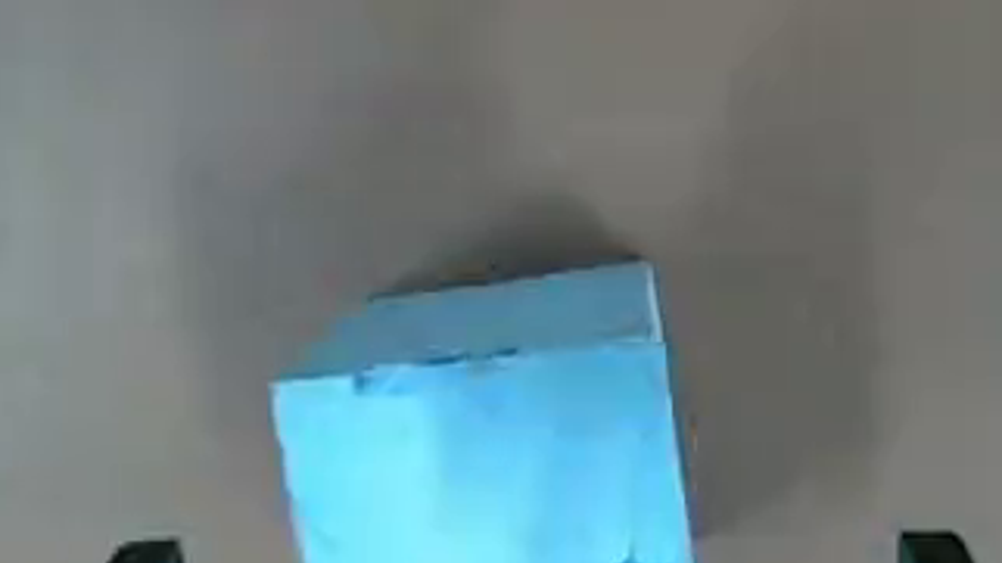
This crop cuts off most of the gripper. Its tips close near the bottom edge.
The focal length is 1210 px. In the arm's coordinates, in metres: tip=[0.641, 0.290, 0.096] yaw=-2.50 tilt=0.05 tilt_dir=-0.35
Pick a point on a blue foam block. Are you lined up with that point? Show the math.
Blue foam block: at (493, 499)
Spot straight below the gripper: (572, 455)
Error right in the image ≈ -0.012 m
Error up in the image ≈ -0.007 m
Image right, in the arm's axes = (cos(yaw), sin(yaw)) = (cos(-2.50), sin(-2.50)) = (-0.801, -0.598)
Image up, in the arm's axes = (-sin(yaw), cos(yaw)) = (0.598, -0.801)
Move = error right · image right + error up · image up = -0.012 · (-0.801, -0.598) + (-0.007) · (0.598, -0.801) = (0.005, 0.013) m
New position = tip + move = (0.641, 0.290) + (0.005, 0.013) = (0.646, 0.303) m
Length of the move = √(0.005² + 0.013²) = 0.014 m
Lined up (within 0.02 m)? 0.014 < 0.02, so yes
